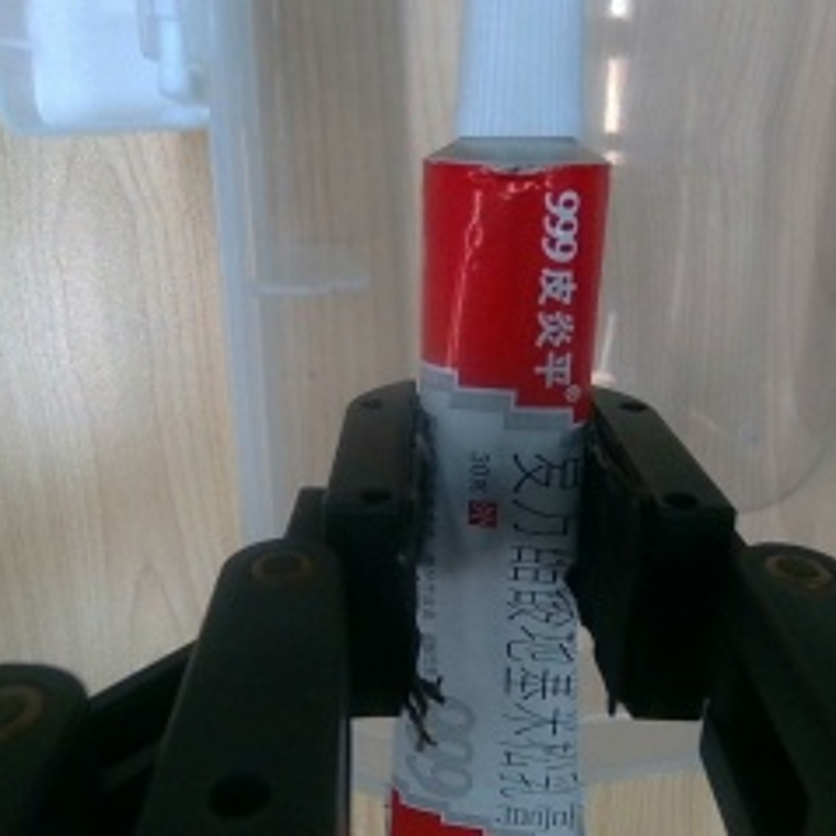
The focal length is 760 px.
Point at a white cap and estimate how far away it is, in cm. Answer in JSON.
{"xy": [536, 103], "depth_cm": 8.7}
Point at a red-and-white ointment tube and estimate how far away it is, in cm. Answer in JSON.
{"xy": [515, 180], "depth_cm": 8.1}
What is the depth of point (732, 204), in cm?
22.8
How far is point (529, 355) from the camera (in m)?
0.09
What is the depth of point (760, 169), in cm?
22.6
